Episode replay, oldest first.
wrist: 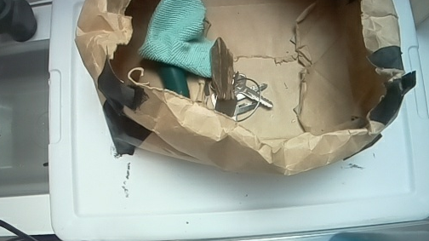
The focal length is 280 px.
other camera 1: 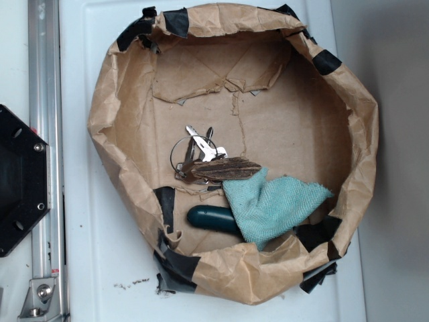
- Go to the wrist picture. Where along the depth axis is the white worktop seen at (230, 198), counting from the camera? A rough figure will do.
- The white worktop seen at (230, 198) sits about 29 cm away.
